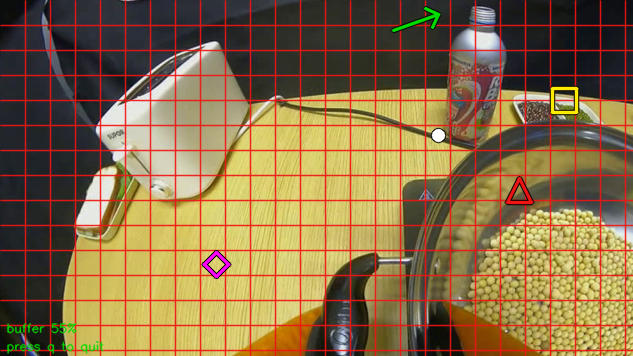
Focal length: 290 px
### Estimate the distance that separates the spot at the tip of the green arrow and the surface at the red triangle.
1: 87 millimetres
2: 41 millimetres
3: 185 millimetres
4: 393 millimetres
4

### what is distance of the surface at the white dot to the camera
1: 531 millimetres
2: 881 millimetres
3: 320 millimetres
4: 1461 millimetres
3

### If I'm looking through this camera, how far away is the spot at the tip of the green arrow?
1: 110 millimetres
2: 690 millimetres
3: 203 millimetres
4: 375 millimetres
4

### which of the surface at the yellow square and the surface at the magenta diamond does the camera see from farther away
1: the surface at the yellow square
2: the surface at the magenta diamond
1

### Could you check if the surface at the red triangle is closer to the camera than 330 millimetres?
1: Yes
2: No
1

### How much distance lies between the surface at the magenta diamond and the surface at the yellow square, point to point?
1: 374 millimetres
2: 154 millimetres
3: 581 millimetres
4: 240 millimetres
3

